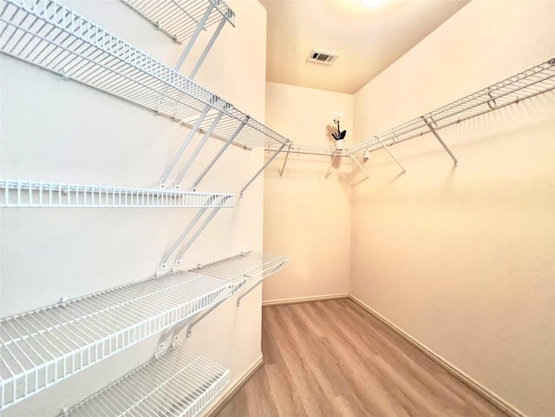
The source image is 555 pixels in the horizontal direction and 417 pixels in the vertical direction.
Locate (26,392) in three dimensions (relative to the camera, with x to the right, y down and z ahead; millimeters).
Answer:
(-450, 329, 401)

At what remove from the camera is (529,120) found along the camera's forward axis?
1.29 metres

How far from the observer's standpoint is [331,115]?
9.40 ft

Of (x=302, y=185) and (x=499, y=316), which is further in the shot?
(x=302, y=185)

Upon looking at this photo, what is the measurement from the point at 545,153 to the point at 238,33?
1913mm

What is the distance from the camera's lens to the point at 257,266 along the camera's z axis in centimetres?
125

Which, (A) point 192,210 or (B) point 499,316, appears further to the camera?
(B) point 499,316

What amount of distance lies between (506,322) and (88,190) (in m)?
2.17

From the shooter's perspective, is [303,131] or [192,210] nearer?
[192,210]

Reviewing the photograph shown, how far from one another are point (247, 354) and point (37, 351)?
1.34 meters

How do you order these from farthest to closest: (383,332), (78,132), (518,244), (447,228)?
(383,332) → (447,228) → (518,244) → (78,132)

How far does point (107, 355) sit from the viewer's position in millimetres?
484

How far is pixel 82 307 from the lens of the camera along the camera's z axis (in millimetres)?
684

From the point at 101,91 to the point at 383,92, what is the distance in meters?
2.59

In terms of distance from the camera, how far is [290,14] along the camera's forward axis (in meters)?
1.74

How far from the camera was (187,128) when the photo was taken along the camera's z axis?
1081 millimetres

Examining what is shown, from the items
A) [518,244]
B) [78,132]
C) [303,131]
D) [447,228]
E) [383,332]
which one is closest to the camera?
[78,132]

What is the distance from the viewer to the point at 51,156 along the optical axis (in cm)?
68

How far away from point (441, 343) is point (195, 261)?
1.98m

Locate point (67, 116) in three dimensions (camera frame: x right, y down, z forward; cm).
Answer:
(-66, -29, 70)

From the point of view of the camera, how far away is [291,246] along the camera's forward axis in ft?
9.19

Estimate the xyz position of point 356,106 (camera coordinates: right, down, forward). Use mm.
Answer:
(1035, -1329, 2918)

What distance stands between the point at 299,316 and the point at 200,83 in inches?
93.2
